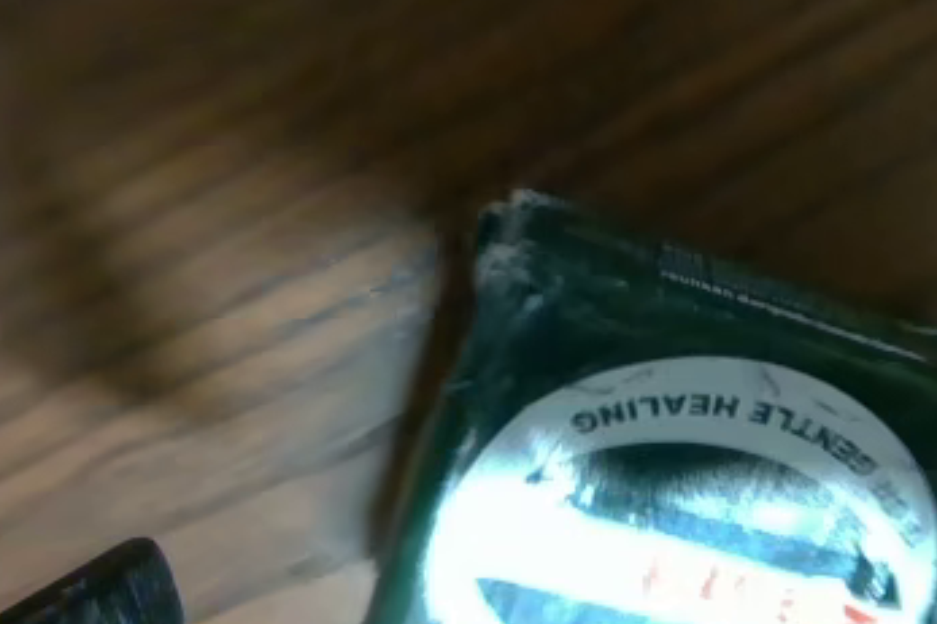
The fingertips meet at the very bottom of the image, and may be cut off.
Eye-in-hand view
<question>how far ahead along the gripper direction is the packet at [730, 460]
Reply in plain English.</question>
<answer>The packet at [730, 460] lies ahead of the gripper tips, along the gripper axis, by 0.2 inches.</answer>
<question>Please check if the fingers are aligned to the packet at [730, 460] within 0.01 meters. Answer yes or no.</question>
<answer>No.</answer>
